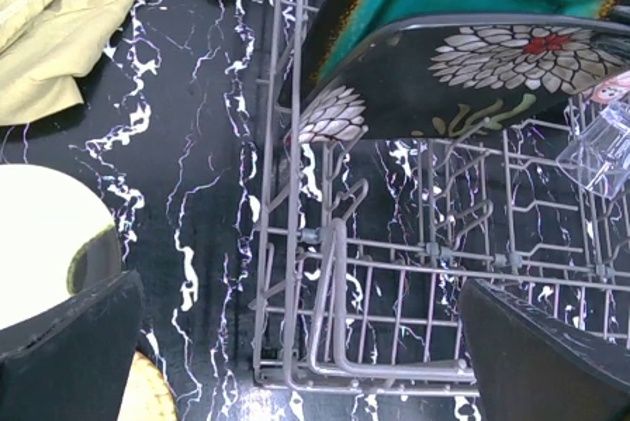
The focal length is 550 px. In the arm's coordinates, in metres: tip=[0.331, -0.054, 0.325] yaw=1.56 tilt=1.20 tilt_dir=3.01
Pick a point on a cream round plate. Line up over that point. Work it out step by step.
Cream round plate: at (14, 237)
Spot straight below the gripper: (190, 360)
Error right in the picture ≈ -0.139 m
Error up in the picture ≈ 0.086 m
Picture right, in the arm's axes = (cos(yaw), sin(yaw)) = (cos(1.56), sin(1.56)) = (0.011, 1.000)
Picture up, in the arm's axes = (-sin(yaw), cos(yaw)) = (-1.000, 0.011)
Move = error right · picture right + error up · picture up = -0.139 · (0.011, 1.000) + 0.086 · (-1.000, 0.011) = (-0.088, -0.138) m
Goal = tip + move = (0.331, -0.054) + (-0.088, -0.138) = (0.243, -0.192) m
Distance to move = √((-0.088)² + (-0.138)²) = 0.164 m
Lined up already (within 0.02 m)? 0.164 ≥ 0.02, so no
